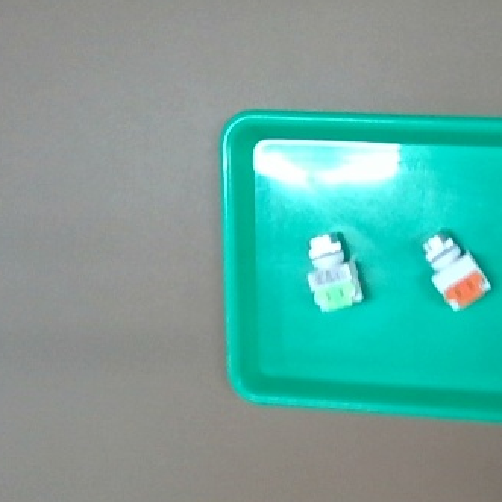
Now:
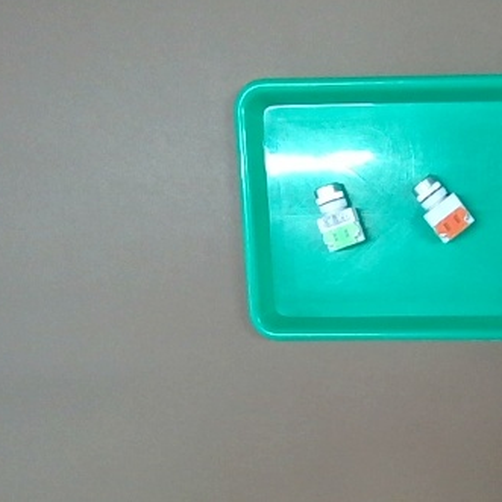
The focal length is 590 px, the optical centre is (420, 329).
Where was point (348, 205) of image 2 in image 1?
[345, 259]
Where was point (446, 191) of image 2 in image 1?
[460, 251]
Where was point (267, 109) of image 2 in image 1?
[259, 144]
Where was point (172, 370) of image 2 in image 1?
[141, 426]
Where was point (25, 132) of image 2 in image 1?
out of view
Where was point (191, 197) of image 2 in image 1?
[169, 237]
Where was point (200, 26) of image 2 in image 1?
[187, 43]
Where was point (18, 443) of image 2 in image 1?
out of view
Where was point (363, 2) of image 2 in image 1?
[375, 24]
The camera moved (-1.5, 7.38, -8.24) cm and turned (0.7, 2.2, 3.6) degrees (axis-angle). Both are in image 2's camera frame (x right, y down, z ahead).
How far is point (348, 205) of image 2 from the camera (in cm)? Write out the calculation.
Match in image 1: (345, 259)
Lens distortion: small
Corrected for the turn = (345, 259) rotated by (-0.7, -2.2, -3.6) degrees = (318, 271)
Parallax in y = 271 − 205 = 66 px
Pixels from centre = 271 − 329 = -58 px
Depth = (focal length × move down − pixels from centre × move ahead) ÷ parallax = (590 × 7.38 − (-58) × (-8.24)) ÷ 66 = (4354.2 − 477.92) ÷ 66 = 3876.28 ÷ 66 = 58.7 cm
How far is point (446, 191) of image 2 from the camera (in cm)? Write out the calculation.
Match in image 1: (460, 251)
Lens distortion: small
Corrected for the turn = (460, 251) rotated by (-0.7, -2.2, -3.6) degrees = (433, 257)
Parallax in y = 257 − 191 = 66 px
Pixels from centre = 257 − 329 = -72 px
Depth = (focal length × move down − pixels from centre × move ahead) ÷ parallax = (590 × 7.38 − (-72) × (-8.24)) ÷ 66 = (4354.2 − 593.28) ÷ 66 = 3760.92 ÷ 66 = 57.0 cm
